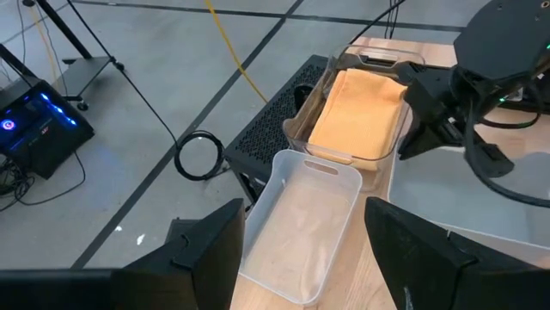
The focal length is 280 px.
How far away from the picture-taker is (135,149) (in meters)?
1.89

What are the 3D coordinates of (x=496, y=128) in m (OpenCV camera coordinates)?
(0.387, -0.051, 0.486)

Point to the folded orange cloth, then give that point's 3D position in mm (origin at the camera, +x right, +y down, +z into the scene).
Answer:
(357, 112), at (147, -84, 513)

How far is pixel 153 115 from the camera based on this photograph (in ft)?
6.78

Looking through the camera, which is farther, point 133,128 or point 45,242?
point 133,128

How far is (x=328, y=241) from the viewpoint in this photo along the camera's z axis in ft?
1.38

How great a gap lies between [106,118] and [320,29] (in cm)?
187.6

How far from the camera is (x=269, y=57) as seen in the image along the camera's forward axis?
87.32 inches

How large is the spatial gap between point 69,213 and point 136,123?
741mm

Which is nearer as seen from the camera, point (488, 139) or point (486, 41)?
point (486, 41)

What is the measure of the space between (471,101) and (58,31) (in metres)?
4.04

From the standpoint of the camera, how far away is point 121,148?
191.9 centimetres

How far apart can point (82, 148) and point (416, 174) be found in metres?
2.26

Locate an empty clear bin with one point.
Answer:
(301, 226)

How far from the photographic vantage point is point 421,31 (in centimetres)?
208.3

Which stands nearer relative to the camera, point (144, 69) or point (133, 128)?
point (133, 128)

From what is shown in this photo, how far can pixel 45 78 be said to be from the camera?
2.47 m

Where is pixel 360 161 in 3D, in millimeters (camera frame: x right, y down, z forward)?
(134, 6, 448)

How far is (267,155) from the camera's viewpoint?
34.26 inches
